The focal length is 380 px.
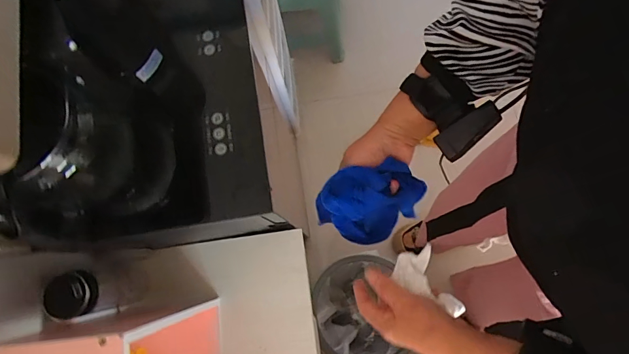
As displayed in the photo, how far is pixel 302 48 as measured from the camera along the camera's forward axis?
4.378ft

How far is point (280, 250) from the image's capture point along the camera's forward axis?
2.317 ft

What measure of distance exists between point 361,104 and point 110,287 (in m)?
1.000

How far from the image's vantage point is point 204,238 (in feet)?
2.292

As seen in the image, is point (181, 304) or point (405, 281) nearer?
point (405, 281)

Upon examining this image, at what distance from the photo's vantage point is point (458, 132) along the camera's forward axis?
40.5cm

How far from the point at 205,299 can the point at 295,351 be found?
18.7cm

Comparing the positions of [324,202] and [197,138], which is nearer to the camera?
[324,202]

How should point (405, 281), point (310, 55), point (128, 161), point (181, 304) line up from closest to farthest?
point (405, 281)
point (128, 161)
point (181, 304)
point (310, 55)

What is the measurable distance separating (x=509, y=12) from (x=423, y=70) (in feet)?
0.301

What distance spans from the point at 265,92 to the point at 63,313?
3.052 ft

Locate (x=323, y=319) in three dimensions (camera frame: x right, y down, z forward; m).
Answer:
(0.024, 0.357, 0.963)

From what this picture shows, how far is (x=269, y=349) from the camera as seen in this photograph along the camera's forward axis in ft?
2.229

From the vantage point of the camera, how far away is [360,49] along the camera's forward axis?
4.808 ft

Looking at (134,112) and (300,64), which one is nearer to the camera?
(134,112)

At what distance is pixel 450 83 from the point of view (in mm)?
400

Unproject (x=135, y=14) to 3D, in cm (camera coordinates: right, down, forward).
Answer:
(-23.5, -21.3, 50.1)

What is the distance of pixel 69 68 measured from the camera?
14.35 inches

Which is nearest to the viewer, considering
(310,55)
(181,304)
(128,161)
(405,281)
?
(405,281)

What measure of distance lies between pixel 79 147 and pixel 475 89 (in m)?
0.422

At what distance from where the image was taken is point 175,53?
0.597 metres

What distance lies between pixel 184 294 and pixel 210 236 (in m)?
0.112

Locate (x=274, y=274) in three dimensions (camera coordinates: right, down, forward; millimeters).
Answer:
(-74, 180, 705)
